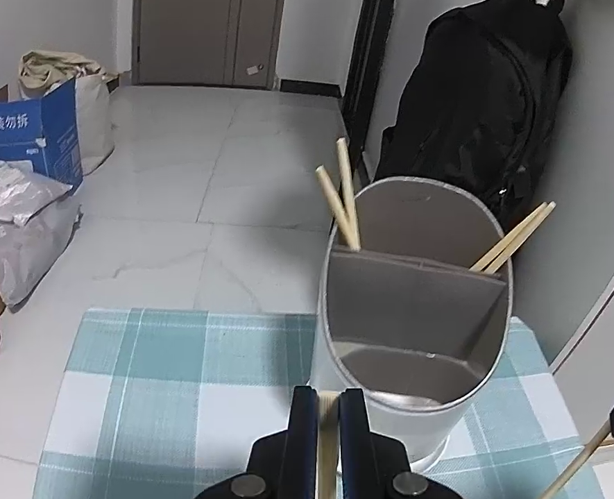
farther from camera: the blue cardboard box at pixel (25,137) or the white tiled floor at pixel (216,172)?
the white tiled floor
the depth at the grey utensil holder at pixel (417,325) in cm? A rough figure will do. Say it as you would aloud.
twenty-six centimetres
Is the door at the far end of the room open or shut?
The door is shut.
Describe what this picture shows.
A gripper holds a wooden stick in front of a grey holder with chopsticks in it on a checked tablecloth, with a black backpack, a door and some bags in the room behind.
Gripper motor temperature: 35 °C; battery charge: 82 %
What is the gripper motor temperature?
35 °C
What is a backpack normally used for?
It is used for carrying belongings on your back.
